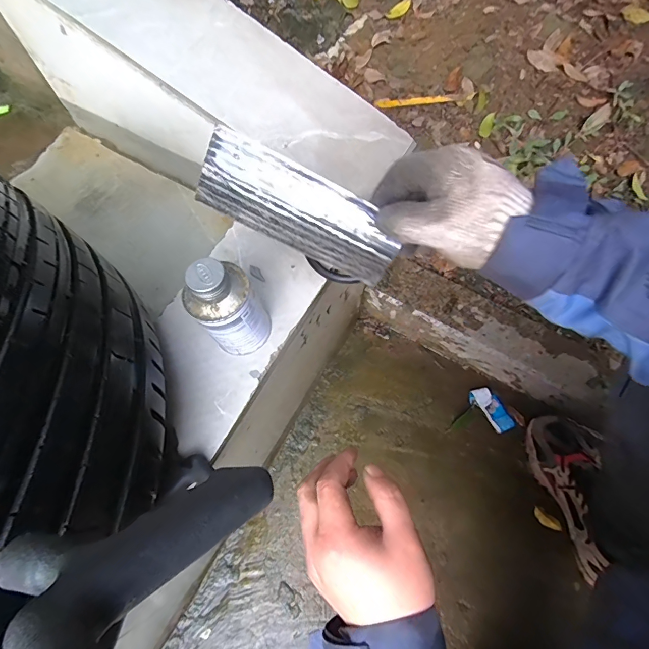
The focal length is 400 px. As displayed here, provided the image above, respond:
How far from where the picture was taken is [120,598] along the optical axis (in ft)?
0.42

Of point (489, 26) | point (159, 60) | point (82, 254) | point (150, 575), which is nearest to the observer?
point (150, 575)

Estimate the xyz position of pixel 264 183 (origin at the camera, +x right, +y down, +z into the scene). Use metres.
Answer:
(-0.051, -0.120, 0.341)

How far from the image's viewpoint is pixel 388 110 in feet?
2.80

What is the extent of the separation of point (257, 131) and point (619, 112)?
0.75 m

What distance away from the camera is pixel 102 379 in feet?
0.93

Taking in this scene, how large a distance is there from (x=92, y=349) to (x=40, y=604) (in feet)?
0.63

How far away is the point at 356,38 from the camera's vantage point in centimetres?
88.7

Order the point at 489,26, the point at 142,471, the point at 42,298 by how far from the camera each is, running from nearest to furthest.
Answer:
1. the point at 42,298
2. the point at 142,471
3. the point at 489,26

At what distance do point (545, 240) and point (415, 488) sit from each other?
22.84 inches

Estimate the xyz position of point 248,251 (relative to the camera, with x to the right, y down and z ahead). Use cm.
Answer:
(-9.2, -8.9, 48.7)

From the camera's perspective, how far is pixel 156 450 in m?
0.32

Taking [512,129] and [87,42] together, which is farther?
[512,129]

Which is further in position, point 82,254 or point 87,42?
point 87,42

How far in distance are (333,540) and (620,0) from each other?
1.28 metres

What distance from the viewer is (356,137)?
52.7 centimetres

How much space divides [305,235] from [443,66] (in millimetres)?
752

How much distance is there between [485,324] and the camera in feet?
2.38

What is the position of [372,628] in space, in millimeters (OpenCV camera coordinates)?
(32, 206, 272)

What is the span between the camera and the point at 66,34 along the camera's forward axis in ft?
1.58

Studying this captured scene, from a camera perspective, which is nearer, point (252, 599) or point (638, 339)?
point (638, 339)

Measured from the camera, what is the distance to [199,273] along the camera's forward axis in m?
0.35

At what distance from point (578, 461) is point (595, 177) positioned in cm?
54.6
